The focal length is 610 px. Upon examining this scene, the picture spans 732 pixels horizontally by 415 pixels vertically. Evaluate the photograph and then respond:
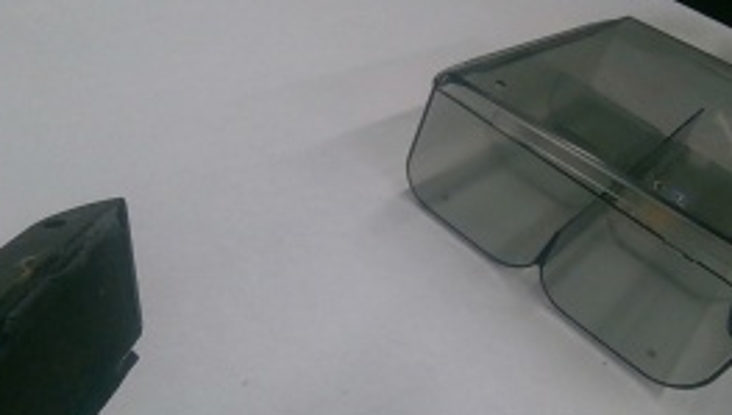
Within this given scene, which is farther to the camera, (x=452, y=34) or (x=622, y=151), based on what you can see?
(x=452, y=34)

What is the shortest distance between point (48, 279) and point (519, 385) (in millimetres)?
143

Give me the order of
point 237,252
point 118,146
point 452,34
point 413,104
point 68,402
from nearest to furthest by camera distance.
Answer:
point 68,402 < point 237,252 < point 118,146 < point 413,104 < point 452,34

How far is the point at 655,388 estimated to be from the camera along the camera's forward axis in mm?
190

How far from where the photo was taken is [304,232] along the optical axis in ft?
0.659

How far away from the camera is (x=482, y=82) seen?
0.219 m

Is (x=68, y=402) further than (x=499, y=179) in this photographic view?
No

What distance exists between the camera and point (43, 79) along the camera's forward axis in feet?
0.727

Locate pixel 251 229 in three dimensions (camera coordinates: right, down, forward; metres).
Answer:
(-0.037, 0.007, 0.195)

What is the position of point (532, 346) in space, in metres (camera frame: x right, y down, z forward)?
(0.053, 0.044, 0.190)

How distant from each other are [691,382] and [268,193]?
14.8cm

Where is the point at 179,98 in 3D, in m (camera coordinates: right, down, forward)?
(-0.073, -0.043, 0.238)

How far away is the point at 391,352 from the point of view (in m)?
0.172

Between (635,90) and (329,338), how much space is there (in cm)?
24.3

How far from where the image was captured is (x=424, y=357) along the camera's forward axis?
174mm

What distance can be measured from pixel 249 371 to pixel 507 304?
0.090 m

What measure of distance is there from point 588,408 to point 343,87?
0.174 meters

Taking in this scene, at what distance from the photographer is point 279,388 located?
154mm

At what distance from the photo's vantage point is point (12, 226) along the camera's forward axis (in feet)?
0.551

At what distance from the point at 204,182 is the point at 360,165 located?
6.3 cm

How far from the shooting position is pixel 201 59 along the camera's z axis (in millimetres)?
265

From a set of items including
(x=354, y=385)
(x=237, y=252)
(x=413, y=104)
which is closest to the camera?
(x=354, y=385)

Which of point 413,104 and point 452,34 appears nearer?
point 413,104
